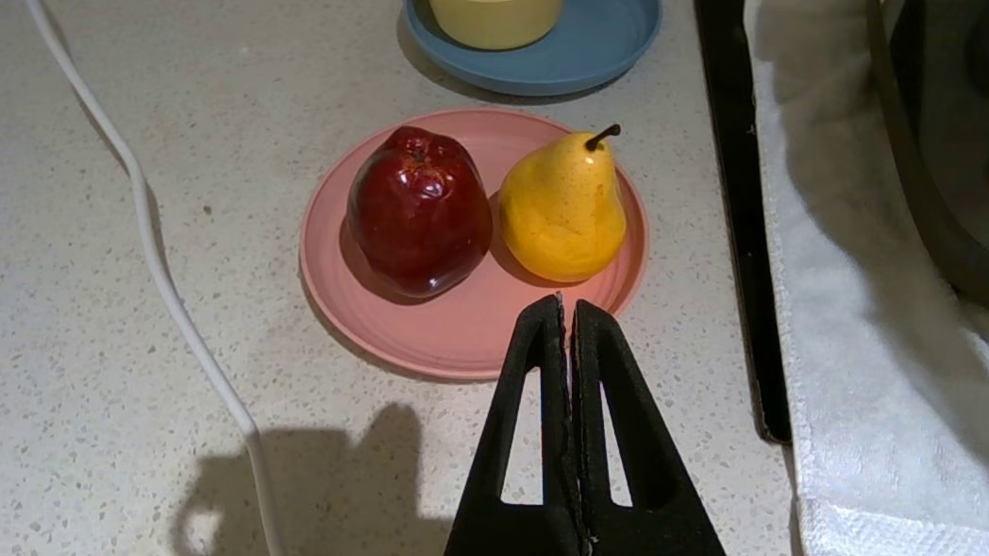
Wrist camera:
Say the depth of the yellow pear. Measure in centimeters.
=> 30.4
Find which of the white cloth and the small teal bowl lies farther from the camera.
=> small teal bowl
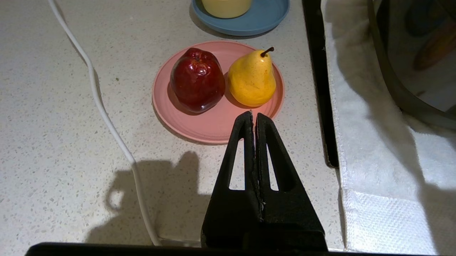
Say the depth of the pink plate. Measure in centimeters.
=> 34.2
